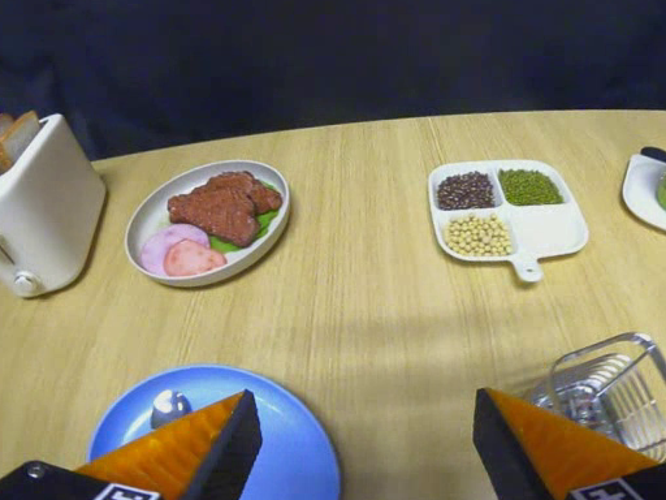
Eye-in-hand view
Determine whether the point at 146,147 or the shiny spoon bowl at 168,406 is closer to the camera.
That would be the shiny spoon bowl at 168,406.

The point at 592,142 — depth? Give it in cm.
It's roughly 49.7 cm from the lens.

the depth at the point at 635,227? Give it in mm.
Maybe 375 mm.

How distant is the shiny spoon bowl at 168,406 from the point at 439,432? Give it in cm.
I'd say 21.4 cm.

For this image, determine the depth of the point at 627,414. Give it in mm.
Close to 241 mm.

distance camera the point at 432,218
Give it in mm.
442 mm, roughly.

